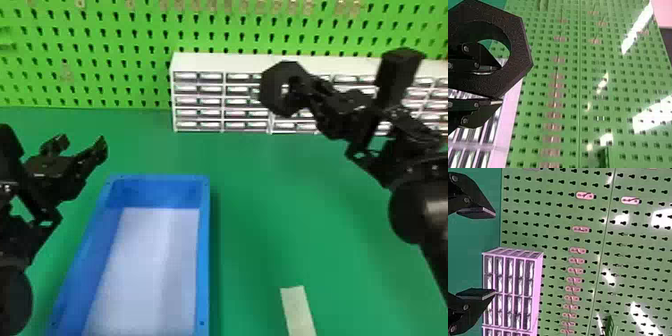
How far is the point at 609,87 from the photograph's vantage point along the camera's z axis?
0.731 m

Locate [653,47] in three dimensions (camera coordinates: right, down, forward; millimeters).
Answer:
(536, -207, 852)

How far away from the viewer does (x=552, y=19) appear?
0.946 m

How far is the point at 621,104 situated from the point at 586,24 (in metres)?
0.539

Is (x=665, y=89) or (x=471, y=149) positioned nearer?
(x=471, y=149)

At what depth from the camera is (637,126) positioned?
643mm

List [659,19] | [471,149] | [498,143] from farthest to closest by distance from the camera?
[659,19] > [498,143] > [471,149]

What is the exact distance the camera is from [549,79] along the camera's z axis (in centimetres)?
74.6

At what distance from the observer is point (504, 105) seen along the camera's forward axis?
531 millimetres

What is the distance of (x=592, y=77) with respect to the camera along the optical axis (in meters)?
0.755

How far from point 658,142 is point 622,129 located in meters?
0.151

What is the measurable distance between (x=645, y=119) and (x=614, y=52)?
38.3 cm

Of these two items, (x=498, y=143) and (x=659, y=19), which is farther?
(x=659, y=19)

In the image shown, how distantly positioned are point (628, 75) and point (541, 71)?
442 mm

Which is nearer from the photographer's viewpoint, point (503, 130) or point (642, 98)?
point (503, 130)

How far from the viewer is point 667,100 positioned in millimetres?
702

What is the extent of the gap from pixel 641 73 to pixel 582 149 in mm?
489

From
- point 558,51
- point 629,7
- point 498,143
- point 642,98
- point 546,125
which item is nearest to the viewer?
point 498,143

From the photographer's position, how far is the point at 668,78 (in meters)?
0.759

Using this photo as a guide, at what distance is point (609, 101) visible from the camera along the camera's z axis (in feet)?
2.286

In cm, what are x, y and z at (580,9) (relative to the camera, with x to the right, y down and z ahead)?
(13.2, -49.4, 99.7)

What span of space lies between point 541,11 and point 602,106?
0.718m

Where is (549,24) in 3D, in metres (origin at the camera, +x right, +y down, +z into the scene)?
(-0.062, -0.367, 0.928)
